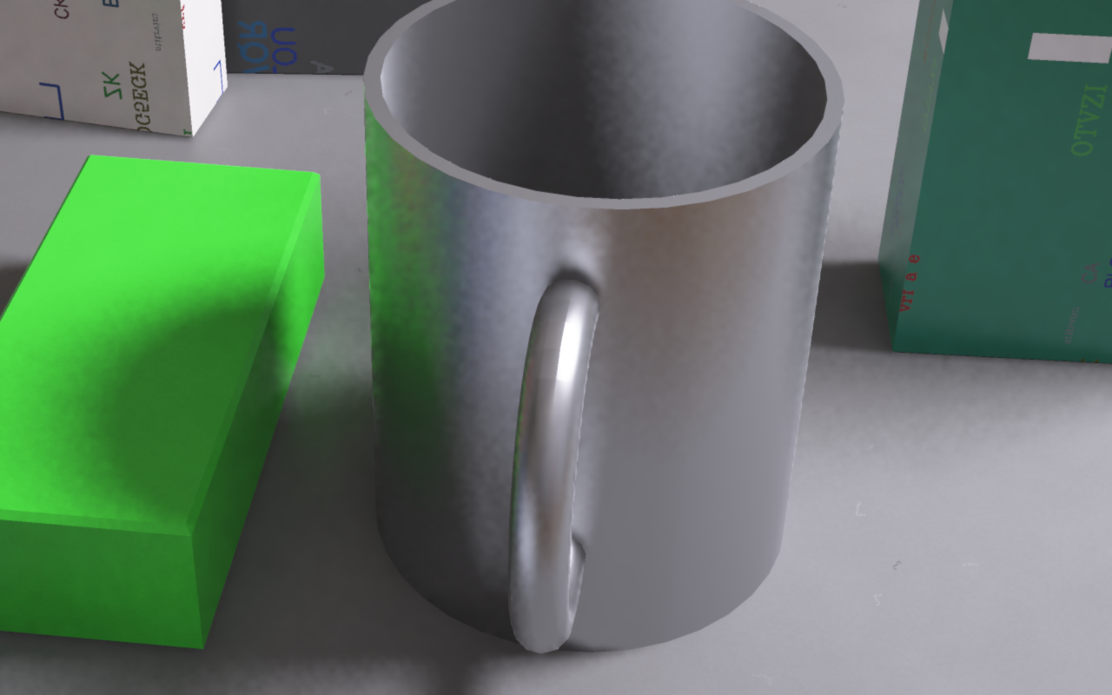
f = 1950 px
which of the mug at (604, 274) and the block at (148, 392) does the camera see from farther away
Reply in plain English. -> That's the block.
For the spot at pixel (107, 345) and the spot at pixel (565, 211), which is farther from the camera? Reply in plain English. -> I'd go with the spot at pixel (107, 345).
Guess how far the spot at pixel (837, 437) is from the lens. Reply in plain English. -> Roughly 42.2 centimetres from the viewpoint.
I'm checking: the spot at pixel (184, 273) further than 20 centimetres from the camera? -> Yes.
